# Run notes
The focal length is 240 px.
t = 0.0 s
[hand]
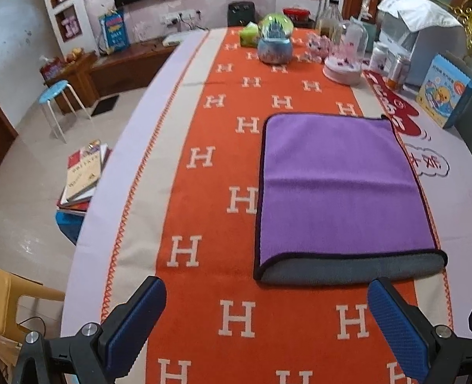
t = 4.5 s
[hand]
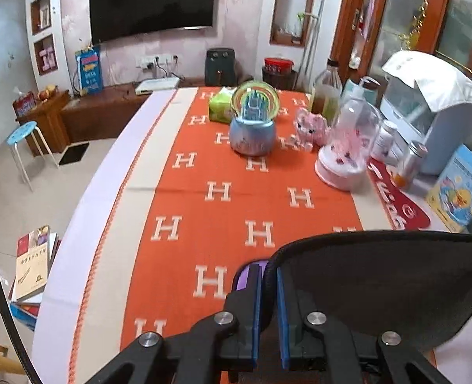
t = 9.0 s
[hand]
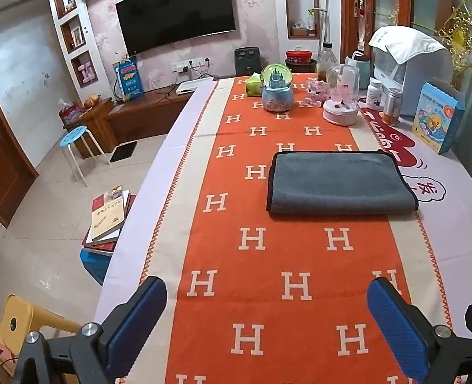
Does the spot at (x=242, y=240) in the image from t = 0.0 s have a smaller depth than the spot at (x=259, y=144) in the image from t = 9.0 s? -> yep
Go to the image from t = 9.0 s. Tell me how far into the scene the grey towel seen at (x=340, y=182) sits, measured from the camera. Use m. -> 0.455 meters
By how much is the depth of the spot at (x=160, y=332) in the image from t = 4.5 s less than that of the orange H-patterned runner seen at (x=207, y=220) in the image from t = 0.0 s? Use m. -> 0.093 meters
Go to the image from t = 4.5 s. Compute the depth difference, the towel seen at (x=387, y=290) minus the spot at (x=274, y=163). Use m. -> -0.373 meters
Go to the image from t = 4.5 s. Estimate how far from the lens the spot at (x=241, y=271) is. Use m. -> 0.325 meters
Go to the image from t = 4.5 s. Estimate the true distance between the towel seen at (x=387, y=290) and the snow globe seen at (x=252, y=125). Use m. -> 0.402 meters
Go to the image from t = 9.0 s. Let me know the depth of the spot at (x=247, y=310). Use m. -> 0.326 meters
